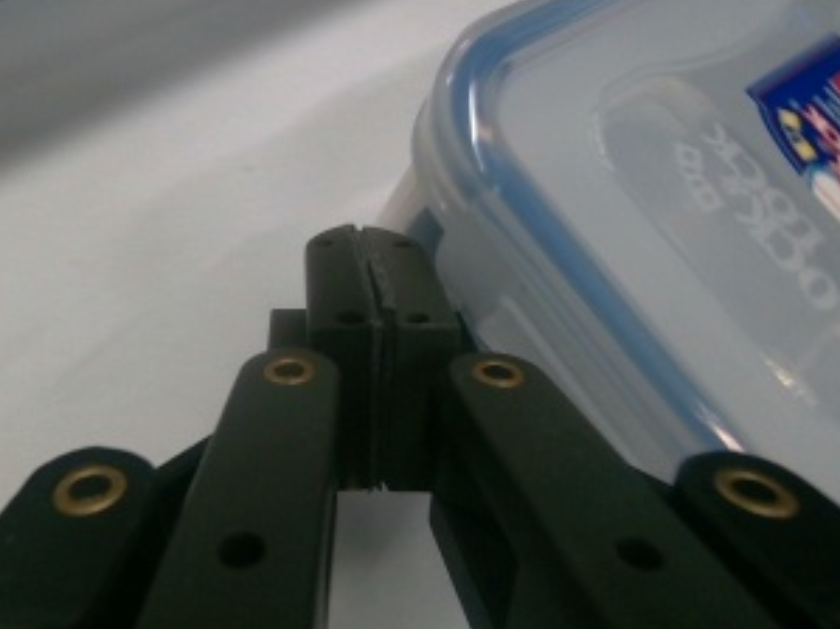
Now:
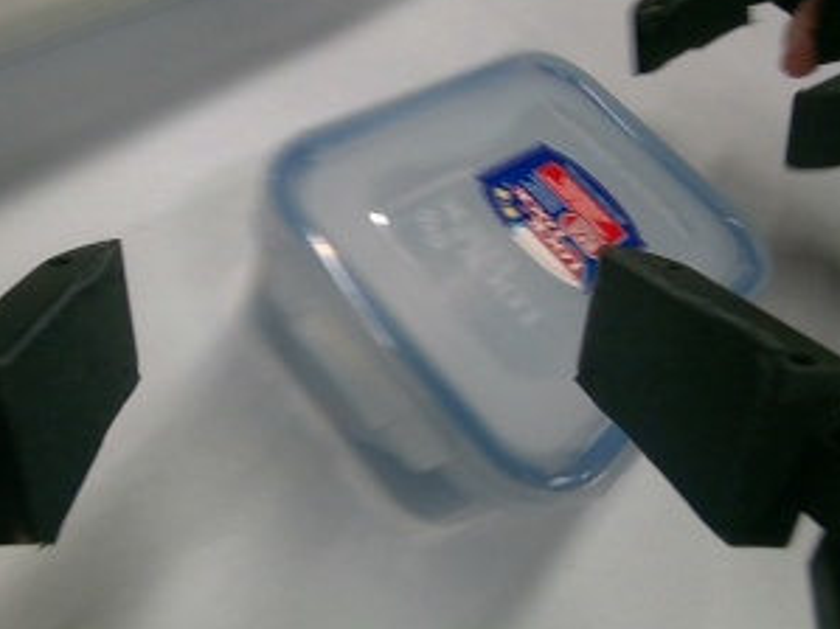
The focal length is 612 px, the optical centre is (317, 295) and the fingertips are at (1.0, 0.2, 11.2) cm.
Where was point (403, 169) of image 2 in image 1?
[641, 76]
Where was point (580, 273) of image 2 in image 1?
out of view
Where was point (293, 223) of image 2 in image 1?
[481, 156]
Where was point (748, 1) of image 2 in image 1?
out of view
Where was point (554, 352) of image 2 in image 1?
out of view
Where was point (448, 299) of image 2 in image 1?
[724, 291]
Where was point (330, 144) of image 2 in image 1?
[534, 35]
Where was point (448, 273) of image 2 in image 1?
[722, 251]
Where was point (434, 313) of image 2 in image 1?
[704, 313]
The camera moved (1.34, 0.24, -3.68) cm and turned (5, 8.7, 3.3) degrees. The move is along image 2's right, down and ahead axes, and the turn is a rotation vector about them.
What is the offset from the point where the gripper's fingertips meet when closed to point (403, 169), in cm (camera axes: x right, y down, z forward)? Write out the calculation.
Same point in image 1: (641, 76)
Lens distortion: small
Without the rotation = (641, 76) rotated by (-5, -8.7, -3.3) degrees = (513, 132)
Shift in x = 513 - 403 = 110 px
Pixels from centre = 513 - 317 = 196 px
Depth = (focal length * move right - pixels from centre * move ahead) / shift = (612 * 1.34 - 196 * (-3.68)) / 110 = (820.08 - (-721.28)) / 110 = 1541.36 / 110 = 14.0 cm
Right of the camera = (x - centre x) * depth / focal length = (403 - 317) * 14.0 / 612 = 2.0 cm
Down from the camera = (y - centre y) * depth / focal length = (169 - 295) * 14.0 / 612 = -2.9 cm
From the fingertips = (right, down, depth) - fingertips = (2.0, -2.9, 14.0) - (1.0, 0.2, 11.2) = (1.0, -3.1, 2.8) cm
Is that point where the fingertips would close? no
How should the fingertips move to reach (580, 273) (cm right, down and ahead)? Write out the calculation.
Same point in image 1: out of view, so can't triangulate
Estimated depth ~ 13.4 cm
Right of the camera = (x - centre x) * depth / focal length = (580 - 317) * 13.4 / 612 = 5.8 cm
Down from the camera = (y - centre y) * depth / focal length = (273 - 295) * 13.4 / 612 = -0.5 cm
From the fingertips = (right, down, depth) - fingertips = (5.8, -0.5, 13.4) - (1.0, 0.2, 11.2) = (4.8, -0.7, 2.2) cm
Is that point where the fingertips would close? no
